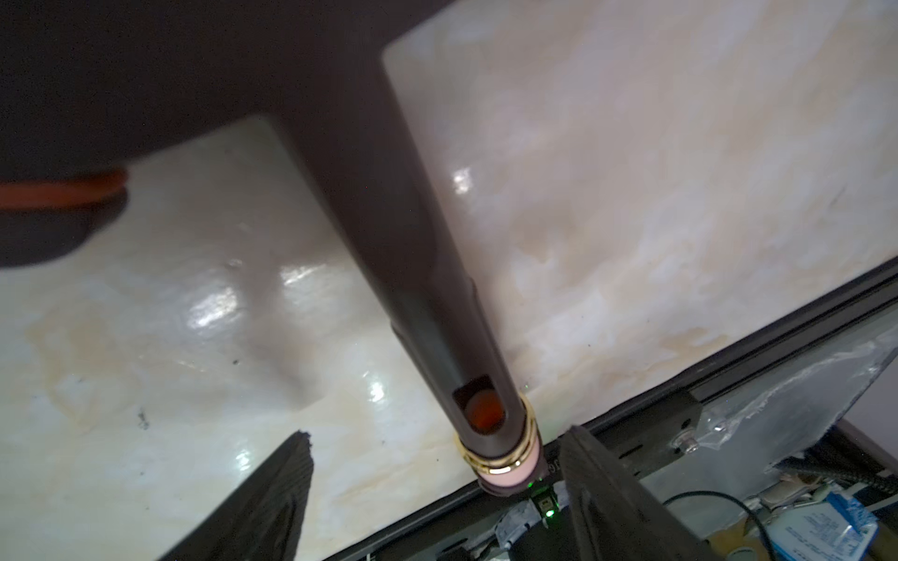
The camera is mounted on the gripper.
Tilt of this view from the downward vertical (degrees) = 40
